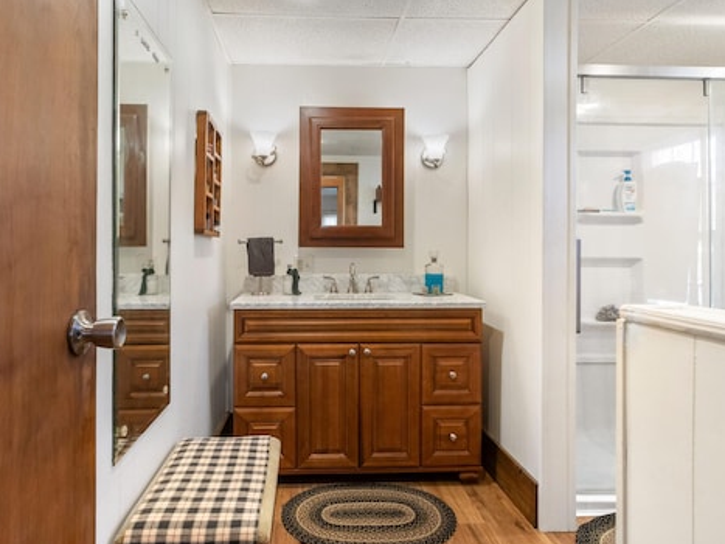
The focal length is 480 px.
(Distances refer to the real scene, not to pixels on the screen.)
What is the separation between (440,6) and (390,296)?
1.51 m

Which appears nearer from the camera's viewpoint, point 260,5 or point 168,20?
point 168,20

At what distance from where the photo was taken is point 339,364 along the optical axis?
2.38m

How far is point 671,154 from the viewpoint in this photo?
2.54m

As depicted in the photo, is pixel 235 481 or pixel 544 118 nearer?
pixel 235 481

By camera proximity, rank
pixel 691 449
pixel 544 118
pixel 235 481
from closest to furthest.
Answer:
1. pixel 691 449
2. pixel 235 481
3. pixel 544 118

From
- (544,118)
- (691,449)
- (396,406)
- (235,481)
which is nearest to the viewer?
(691,449)

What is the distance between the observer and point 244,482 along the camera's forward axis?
1.43 metres

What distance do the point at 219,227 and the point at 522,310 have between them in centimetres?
162

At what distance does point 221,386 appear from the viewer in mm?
2747

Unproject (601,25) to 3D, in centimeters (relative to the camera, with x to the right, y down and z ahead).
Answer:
(120, -124, 242)

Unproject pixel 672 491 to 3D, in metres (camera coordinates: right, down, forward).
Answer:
(0.70, 0.49, 1.14)

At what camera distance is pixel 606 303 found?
2.60m

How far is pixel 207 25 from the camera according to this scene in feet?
7.23

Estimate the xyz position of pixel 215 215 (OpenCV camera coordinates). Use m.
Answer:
(-0.74, -0.29, 2.34)

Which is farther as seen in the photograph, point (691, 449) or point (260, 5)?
point (260, 5)

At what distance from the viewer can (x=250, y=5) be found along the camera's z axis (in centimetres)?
216

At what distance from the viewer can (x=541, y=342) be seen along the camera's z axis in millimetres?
2078

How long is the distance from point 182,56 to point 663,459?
197 centimetres

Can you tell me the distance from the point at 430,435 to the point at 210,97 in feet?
6.60

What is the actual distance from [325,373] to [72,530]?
173cm

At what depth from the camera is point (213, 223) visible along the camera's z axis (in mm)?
2298

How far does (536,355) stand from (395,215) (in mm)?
1222
